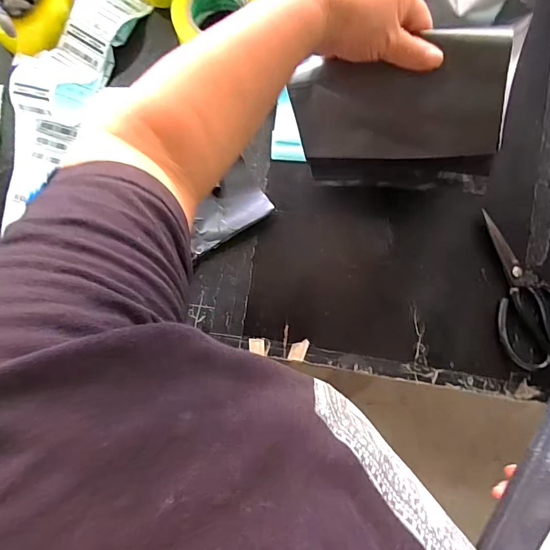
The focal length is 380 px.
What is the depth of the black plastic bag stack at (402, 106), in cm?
39.3
